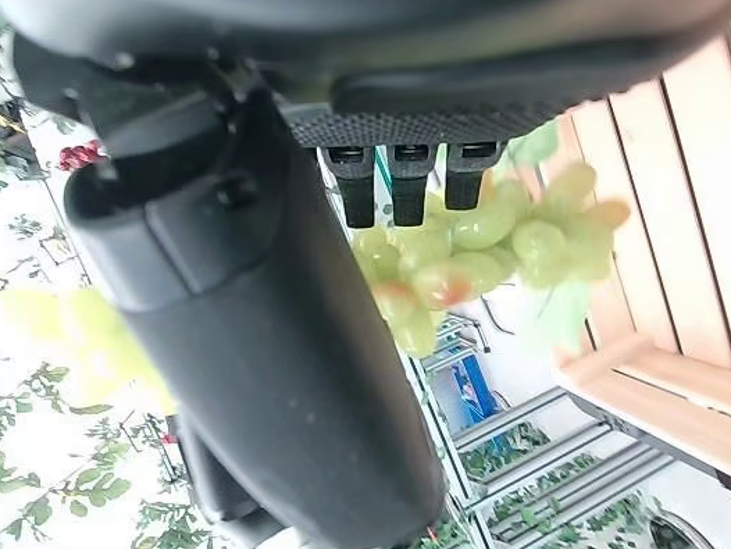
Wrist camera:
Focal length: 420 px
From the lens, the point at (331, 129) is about 7.9 cm away.
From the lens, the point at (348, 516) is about 8.4 cm away.
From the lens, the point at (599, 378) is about 49.7 cm away.
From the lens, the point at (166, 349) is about 6.4 cm away.
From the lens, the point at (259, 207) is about 6.0 cm away.
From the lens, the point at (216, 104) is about 5.7 cm away.
